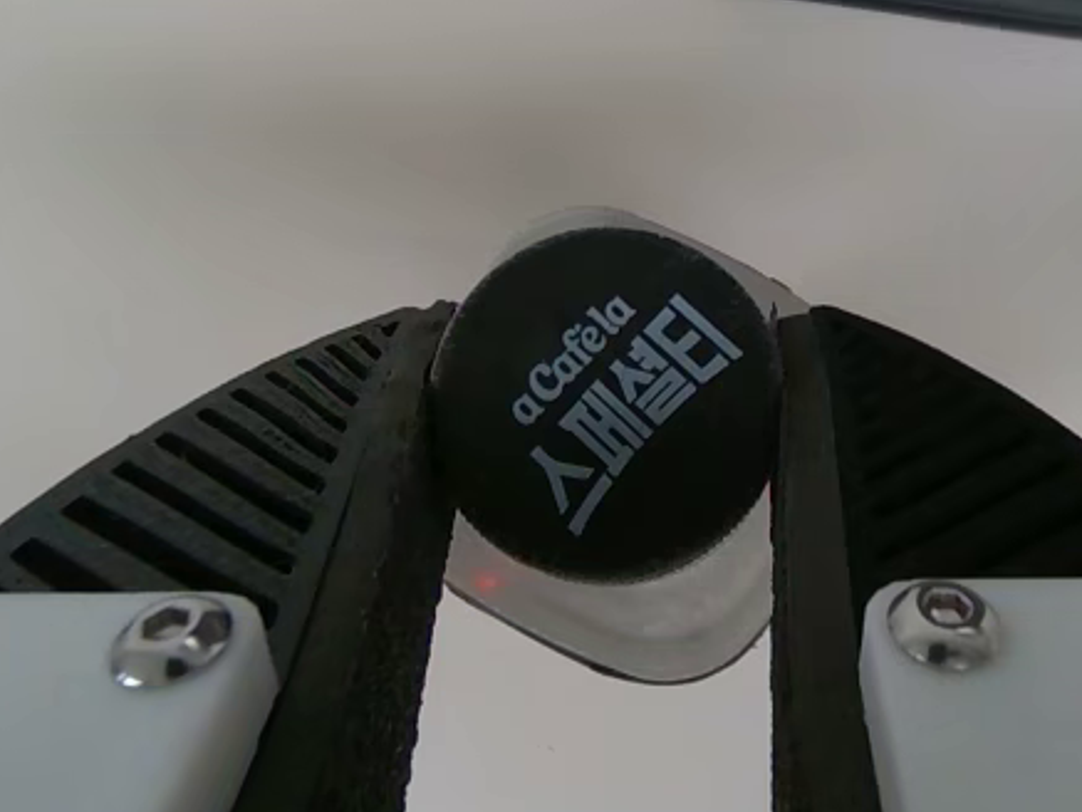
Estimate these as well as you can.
1. The black cap: how wide? Use inches.
1.4 inches
2. depth from camera for the black cap
Use inches.
4.0 inches
